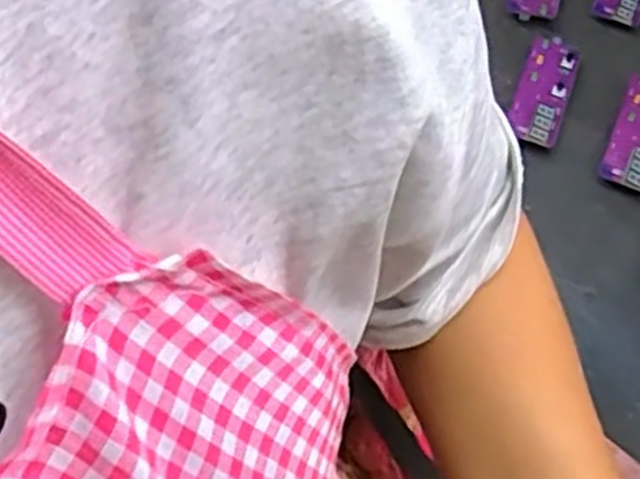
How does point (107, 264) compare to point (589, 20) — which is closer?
point (107, 264)

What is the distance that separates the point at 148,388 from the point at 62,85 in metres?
0.071

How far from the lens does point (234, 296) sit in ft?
0.681

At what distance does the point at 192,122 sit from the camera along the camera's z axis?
0.180 meters

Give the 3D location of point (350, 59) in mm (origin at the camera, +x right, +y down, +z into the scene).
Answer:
(7, -41, 187)

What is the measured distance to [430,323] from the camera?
362 mm

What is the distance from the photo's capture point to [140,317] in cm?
19.4

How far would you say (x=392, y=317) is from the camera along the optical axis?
1.214 ft

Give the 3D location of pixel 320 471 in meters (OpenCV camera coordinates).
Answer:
(0.001, 0.067, 0.248)

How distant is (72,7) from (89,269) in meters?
0.053

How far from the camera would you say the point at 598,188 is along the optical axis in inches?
28.29

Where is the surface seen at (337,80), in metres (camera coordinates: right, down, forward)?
(0.004, -0.037, 0.191)

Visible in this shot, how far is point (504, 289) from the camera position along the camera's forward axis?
14.72 inches

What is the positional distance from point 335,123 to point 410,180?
0.036m

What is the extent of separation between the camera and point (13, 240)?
17.3 centimetres

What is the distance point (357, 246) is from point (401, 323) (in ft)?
0.526

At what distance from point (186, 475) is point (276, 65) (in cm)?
10.1

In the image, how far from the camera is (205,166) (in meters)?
0.186

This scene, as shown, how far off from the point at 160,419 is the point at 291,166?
2.60 inches
